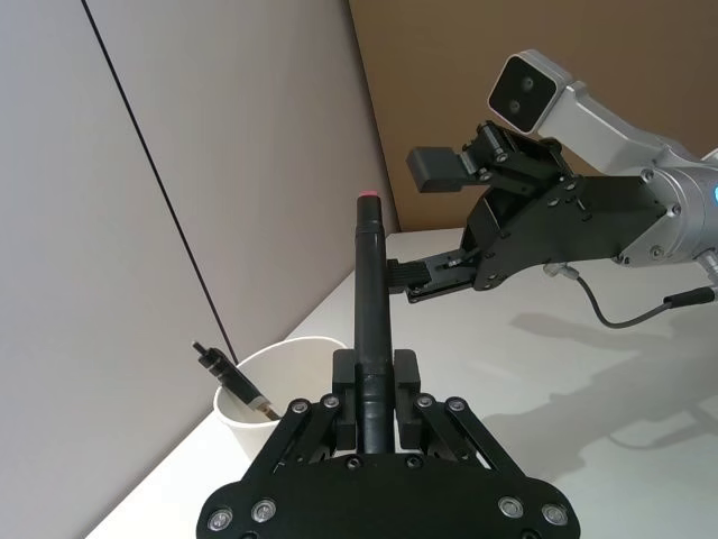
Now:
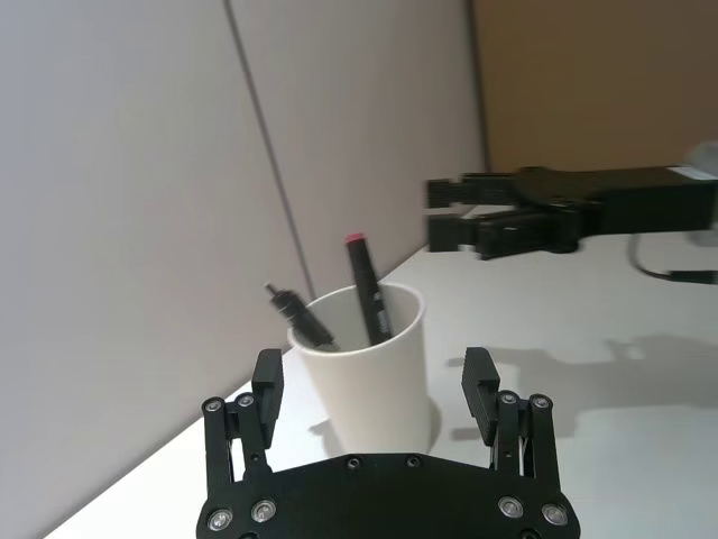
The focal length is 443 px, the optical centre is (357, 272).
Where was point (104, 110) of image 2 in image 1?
out of view
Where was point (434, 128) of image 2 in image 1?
[336, 170]
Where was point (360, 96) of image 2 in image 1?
[260, 145]
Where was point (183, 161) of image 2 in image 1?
[74, 229]
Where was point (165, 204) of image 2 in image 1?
[56, 279]
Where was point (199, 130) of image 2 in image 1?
[89, 196]
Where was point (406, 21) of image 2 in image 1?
[298, 72]
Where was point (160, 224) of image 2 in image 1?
[52, 300]
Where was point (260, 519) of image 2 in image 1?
on the gripper
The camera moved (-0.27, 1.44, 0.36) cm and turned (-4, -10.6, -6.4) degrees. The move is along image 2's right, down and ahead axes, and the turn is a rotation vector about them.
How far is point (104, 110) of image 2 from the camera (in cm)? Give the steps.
Same point in image 1: out of view, so can't triangulate
Estimated depth ≈ 32.8 cm
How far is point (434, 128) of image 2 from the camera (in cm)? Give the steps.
Same point in image 1: (336, 170)
Lens distortion: small
With the camera's turn undone = (336, 170) rotated by (4, 10.6, 6.4) degrees = (432, 138)
Shift in y = 138 − 128 = 10 px
Pixels from centre = 138 − 272 = -134 px
Depth = (focal length × move down − pixels from centre × move ahead) ÷ shift = (443 × 1.44 − (-134) × 0.36) ÷ 10 = (637.92 − (-48.24)) ÷ 10 = 686.16 ÷ 10 = 68.6 cm
